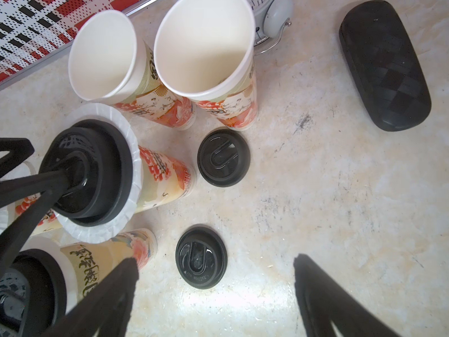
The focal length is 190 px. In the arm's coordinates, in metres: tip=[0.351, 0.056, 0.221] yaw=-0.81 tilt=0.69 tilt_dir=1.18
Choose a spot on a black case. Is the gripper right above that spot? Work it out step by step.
Black case: pixel (385, 64)
Spot straight below the gripper: (258, 223)
Error right in the image ≈ 0.160 m
Error up in the image ≈ 0.183 m
Image right, in the arm's axes = (cos(yaw), sin(yaw)) = (cos(-0.81), sin(-0.81)) = (0.689, -0.724)
Image up, in the arm's axes = (-sin(yaw), cos(yaw)) = (0.724, 0.689)
Move = error right × image right + error up × image up = 0.160 × (0.689, -0.724) + 0.183 × (0.724, 0.689) = (0.243, 0.010) m
Goal = tip + move = (0.351, 0.056) + (0.243, 0.010) = (0.594, 0.066) m
Length of the move = √(0.243² + 0.010²) = 0.243 m
Lined up (within 0.02 m)? 0.243 ≥ 0.02, so no
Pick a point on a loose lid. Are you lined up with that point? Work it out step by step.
Loose lid: pixel (201, 256)
Spot straight below the gripper: (258, 223)
Error right in the image ≈ -0.088 m
Error up in the image ≈ -0.050 m
Image right, in the arm's axes = (cos(yaw), sin(yaw)) = (cos(-0.81), sin(-0.81)) = (0.689, -0.724)
Image up, in the arm's axes = (-sin(yaw), cos(yaw)) = (0.724, 0.689)
Move = error right × image right + error up × image up = -0.088 × (0.689, -0.724) + (-0.050) × (0.724, 0.689) = (-0.097, 0.029) m
Goal = tip + move = (0.351, 0.056) + (-0.097, 0.029) = (0.254, 0.085) m
Length of the move = √((-0.097)² + 0.029²) = 0.101 m
Lined up (within 0.02 m)? 0.101 ≥ 0.02, so no
